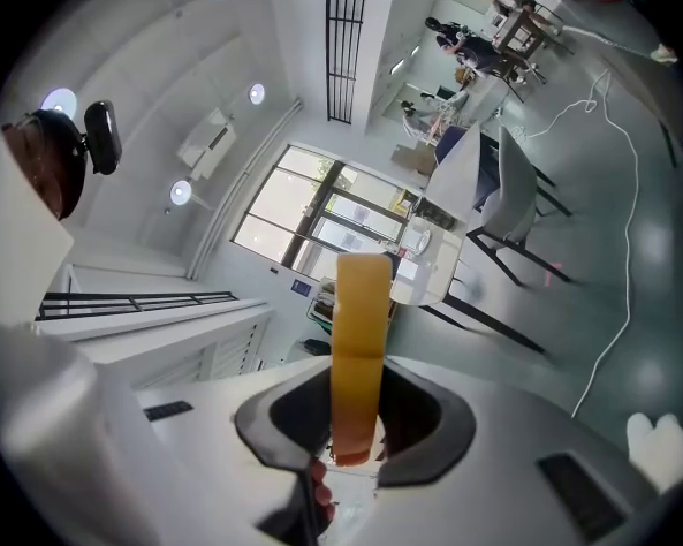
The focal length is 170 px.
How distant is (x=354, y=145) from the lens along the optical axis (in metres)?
4.473

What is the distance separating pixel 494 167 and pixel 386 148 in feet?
15.757

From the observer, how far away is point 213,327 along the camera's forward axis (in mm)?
2161

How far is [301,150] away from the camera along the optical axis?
4.846 m

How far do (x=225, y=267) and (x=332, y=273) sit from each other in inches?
117.68

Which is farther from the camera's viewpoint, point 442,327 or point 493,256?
point 442,327

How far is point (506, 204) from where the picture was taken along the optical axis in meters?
0.479

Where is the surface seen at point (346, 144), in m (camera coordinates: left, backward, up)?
(-0.077, -4.487, 3.809)

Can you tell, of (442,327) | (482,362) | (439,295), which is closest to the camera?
(439,295)

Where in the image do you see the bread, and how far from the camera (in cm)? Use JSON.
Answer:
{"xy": [362, 317], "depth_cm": 7.7}

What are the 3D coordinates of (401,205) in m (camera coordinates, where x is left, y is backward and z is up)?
(-1.691, -4.610, 1.939)

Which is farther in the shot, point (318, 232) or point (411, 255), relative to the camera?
point (318, 232)

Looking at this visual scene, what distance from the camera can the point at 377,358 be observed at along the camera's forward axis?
7.5cm

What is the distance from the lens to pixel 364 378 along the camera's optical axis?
0.247 ft

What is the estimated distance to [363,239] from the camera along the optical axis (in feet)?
15.435

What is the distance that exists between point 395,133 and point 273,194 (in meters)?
4.193

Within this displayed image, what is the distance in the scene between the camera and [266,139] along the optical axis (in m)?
4.116

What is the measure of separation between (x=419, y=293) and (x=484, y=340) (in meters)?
0.807
